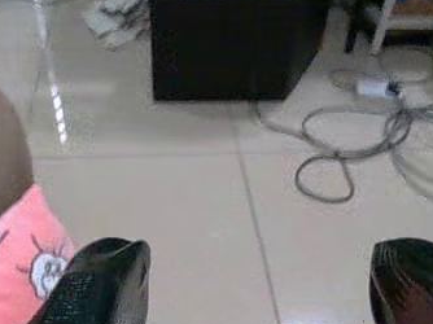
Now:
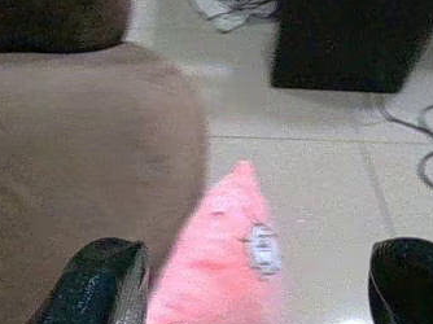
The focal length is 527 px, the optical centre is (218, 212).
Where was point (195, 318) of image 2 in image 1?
out of view
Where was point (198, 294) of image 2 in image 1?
out of view
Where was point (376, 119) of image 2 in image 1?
[256, 129]
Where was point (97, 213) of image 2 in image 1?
out of view
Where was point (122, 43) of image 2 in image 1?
out of view
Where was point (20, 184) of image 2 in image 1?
out of view
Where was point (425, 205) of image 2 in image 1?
[296, 214]
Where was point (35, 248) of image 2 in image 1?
out of view
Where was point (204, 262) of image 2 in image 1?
out of view
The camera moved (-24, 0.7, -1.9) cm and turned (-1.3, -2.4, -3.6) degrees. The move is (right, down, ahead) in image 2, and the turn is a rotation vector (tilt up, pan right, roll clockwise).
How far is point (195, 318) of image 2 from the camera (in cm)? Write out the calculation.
Same point in image 1: out of view, so can't triangulate
Estimated depth ≈ 58.3 cm
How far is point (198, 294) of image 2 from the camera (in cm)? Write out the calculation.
Same point in image 1: out of view, so can't triangulate
Estimated depth ≈ 59.6 cm
